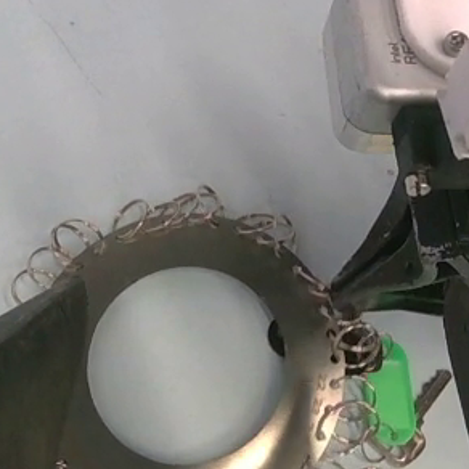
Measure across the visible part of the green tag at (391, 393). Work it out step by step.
Physical span ≈ 4.0 cm
Endpoints: (385, 357), (400, 444)
Span in the image = √((400 - 385)² + (444 - 357)²) = 88 px
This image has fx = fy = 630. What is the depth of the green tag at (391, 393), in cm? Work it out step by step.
Depth = focal length × physical span / span in the image = 630 × 4.0 / 88 = 28.6 cm
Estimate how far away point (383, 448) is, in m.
0.281
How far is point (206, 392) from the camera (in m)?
0.281
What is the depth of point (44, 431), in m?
0.120
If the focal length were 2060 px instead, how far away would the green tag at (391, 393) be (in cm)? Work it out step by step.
Depth = focal length × physical span / span in the image = 2060 × 4.0 / 88 = 93.6 cm
